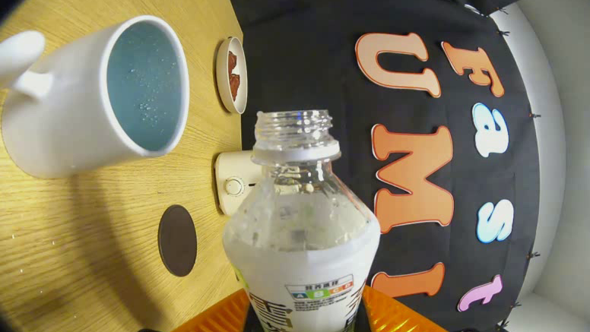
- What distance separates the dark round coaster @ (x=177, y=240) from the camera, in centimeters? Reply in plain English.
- From the lens, the dark round coaster @ (x=177, y=240) is about 25cm away.
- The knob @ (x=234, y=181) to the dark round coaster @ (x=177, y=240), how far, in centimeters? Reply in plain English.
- From the knob @ (x=234, y=181) to the dark round coaster @ (x=177, y=240) it is 16cm.
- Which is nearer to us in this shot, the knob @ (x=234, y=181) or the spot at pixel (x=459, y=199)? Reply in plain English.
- Looking at the knob @ (x=234, y=181) and the spot at pixel (x=459, y=199), what sits nearer the lens is the knob @ (x=234, y=181).
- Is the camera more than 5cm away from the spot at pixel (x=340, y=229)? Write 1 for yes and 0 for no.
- 1
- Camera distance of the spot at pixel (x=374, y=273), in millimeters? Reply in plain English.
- Along the camera's viewing axis, the spot at pixel (x=374, y=273) is 658mm out.
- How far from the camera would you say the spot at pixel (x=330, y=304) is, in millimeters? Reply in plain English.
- From where the picture was taken, the spot at pixel (x=330, y=304) is about 83mm away.
